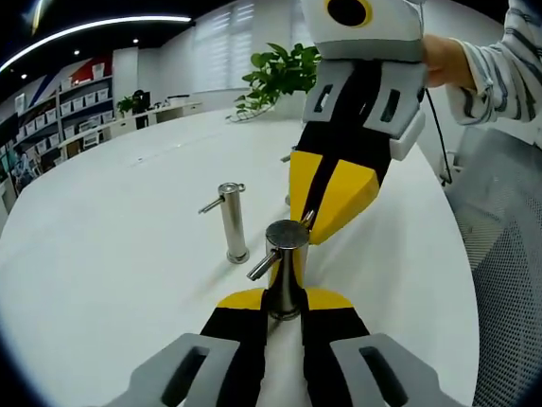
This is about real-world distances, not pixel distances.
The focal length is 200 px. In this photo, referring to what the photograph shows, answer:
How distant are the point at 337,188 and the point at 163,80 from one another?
5486 mm

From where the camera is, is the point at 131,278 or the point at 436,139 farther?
the point at 436,139

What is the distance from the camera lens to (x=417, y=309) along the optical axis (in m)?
0.103

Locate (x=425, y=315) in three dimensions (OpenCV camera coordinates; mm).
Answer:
(112, 84, 97)

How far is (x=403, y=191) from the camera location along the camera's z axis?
26.1 centimetres

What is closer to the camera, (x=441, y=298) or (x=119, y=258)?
(x=441, y=298)

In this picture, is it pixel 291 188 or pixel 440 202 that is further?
pixel 440 202

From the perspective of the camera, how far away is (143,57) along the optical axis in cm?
323.9

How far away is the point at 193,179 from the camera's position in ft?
0.936

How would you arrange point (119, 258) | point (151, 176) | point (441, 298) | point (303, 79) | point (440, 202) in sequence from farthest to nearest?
point (303, 79), point (151, 176), point (440, 202), point (119, 258), point (441, 298)

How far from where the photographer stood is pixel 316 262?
0.154 metres

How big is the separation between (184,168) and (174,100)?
3678 mm

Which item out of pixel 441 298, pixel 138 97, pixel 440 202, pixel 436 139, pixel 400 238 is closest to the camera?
pixel 441 298

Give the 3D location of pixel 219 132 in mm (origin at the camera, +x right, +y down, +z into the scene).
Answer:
(-158, -218, 573)

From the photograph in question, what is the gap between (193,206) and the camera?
0.221m

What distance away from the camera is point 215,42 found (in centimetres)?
265.2

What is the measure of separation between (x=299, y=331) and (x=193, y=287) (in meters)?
0.081

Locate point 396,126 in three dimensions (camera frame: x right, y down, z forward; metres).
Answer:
(0.064, -0.040, 0.082)

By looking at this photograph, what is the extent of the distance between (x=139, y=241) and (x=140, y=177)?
182mm

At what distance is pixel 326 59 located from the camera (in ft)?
0.389

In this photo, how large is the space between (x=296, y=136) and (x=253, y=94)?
14.64 inches

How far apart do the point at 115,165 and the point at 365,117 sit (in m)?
0.503

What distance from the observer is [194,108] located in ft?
9.188
